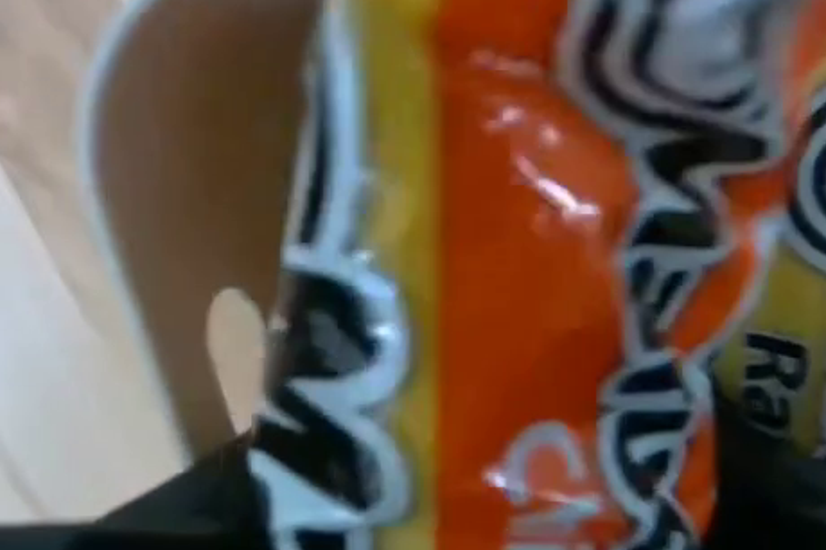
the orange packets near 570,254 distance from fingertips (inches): 2
